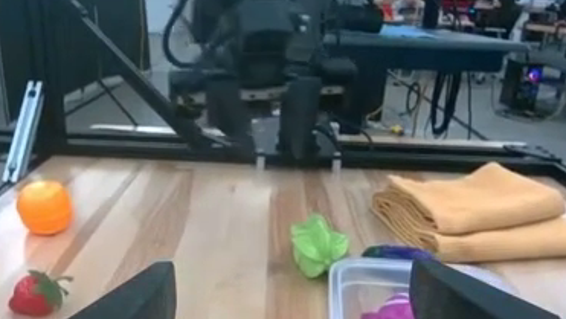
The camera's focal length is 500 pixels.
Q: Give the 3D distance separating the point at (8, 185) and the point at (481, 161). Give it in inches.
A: Roughly 25.4 in.
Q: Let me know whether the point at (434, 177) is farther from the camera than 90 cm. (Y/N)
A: N.
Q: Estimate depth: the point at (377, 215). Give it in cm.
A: 57.2 cm from the camera.
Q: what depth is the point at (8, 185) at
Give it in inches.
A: I'd say 23.5 in.
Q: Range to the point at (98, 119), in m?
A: Its depth is about 0.827 m.
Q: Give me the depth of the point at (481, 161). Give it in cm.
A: About 73.8 cm from the camera.
